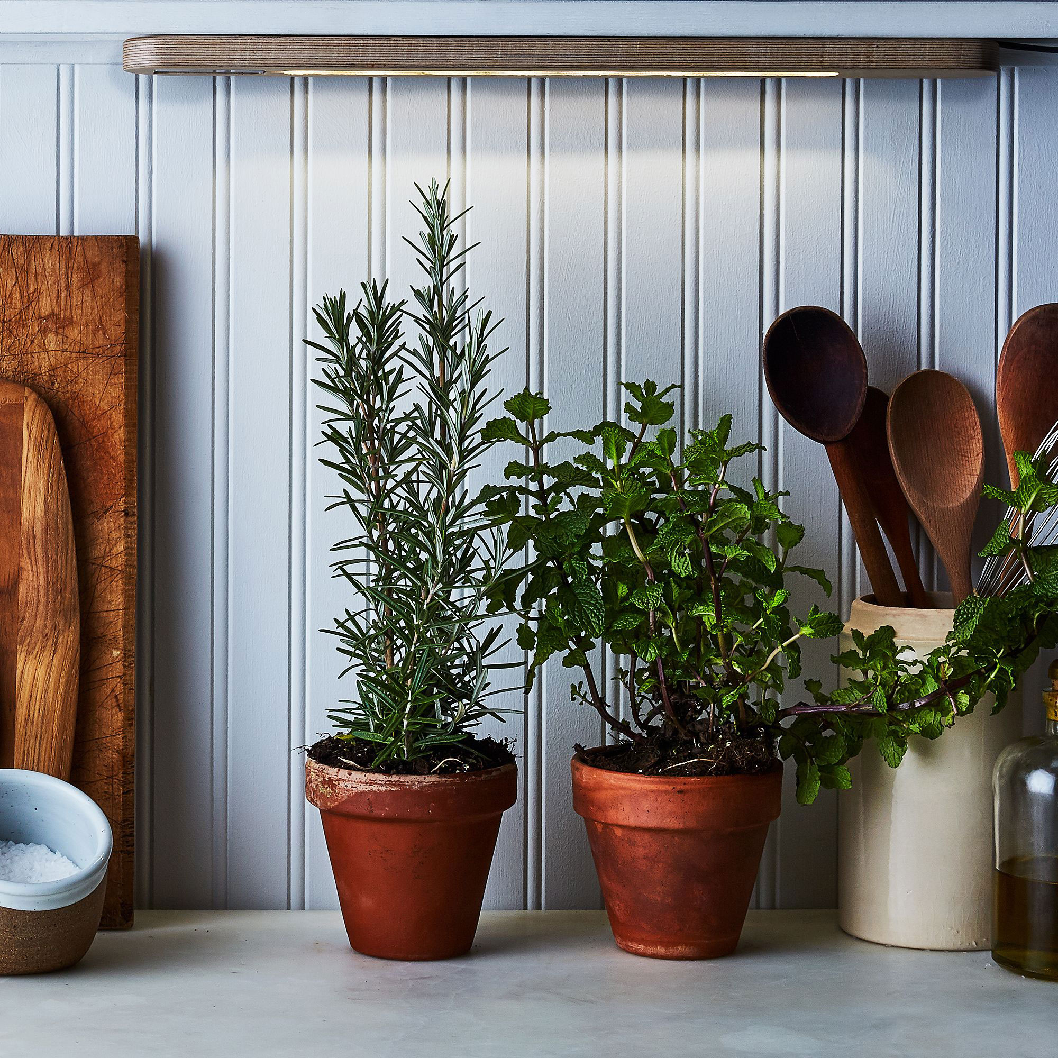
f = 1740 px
the weathered terracotta pot at [410, 854] span across (cm)	9.0
the potted rosemary span (cm)	38.1
distance between the wooden grow light fixture at [561, 54] and the potted rosemary at [411, 611] (cm)	31.0
true length of the cream colored crock (cm)	17.7
